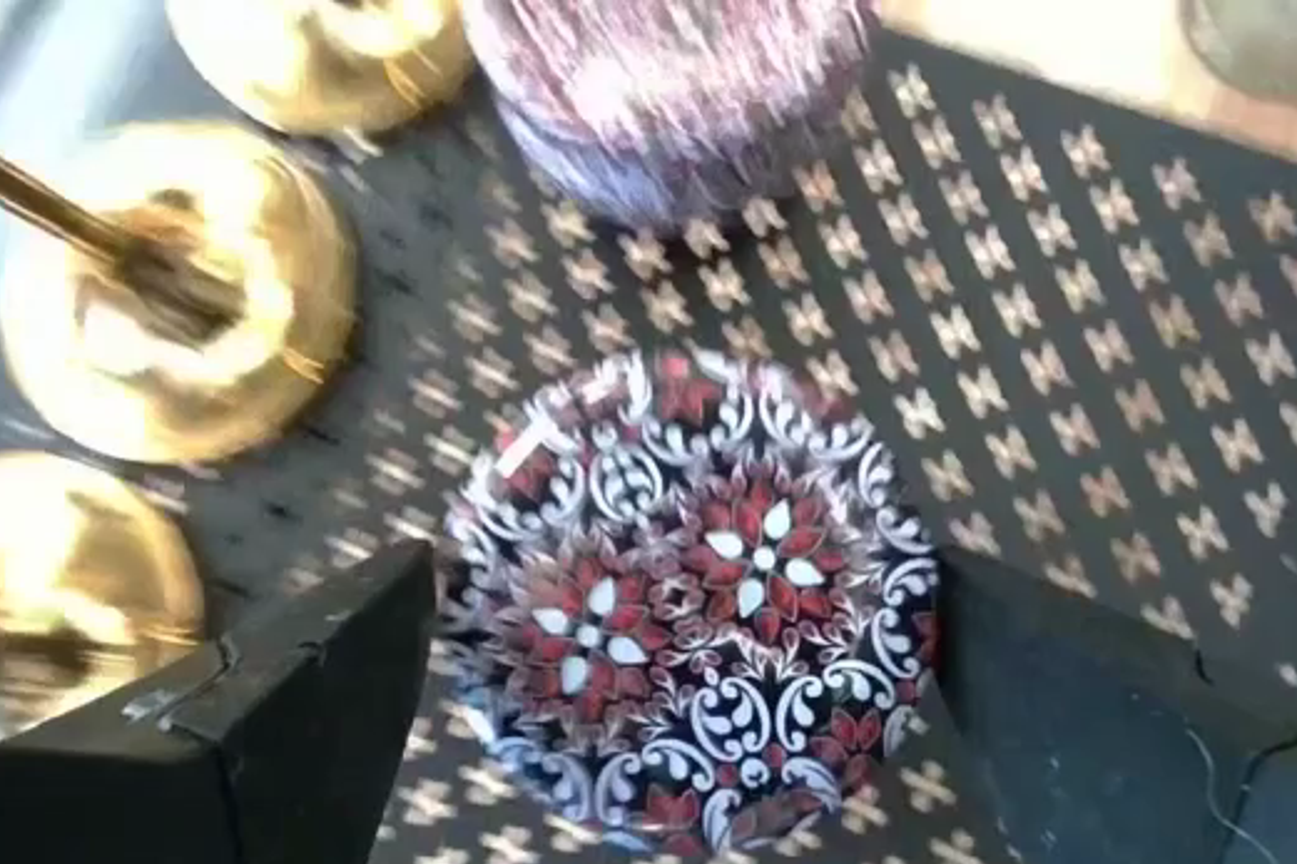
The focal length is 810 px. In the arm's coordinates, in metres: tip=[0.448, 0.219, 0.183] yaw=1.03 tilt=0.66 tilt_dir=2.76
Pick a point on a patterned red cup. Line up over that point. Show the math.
Patterned red cup: pixel (693, 598)
Where the gripper would land: (682, 598)
Error right in the image: about 0.002 m
Error up in the image: about -0.002 m
Image right, in the arm's axes = (cos(yaw), sin(yaw)) = (cos(1.03), sin(1.03)) = (0.515, 0.857)
Image up, in the arm's axes = (-sin(yaw), cos(yaw)) = (-0.857, 0.515)
Move = error right * image right + error up * image up = 0.002 * (0.515, 0.857) + (-0.002) * (-0.857, 0.515) = (0.003, 0.001) m
Goal = tip + move = (0.448, 0.219) + (0.003, 0.001) = (0.451, 0.220) m
Distance to move = sqrt(0.003^2 + 0.001^2) = 0.003 m
Already lined up (within 0.02 m)? 0.003 < 0.02, so yes
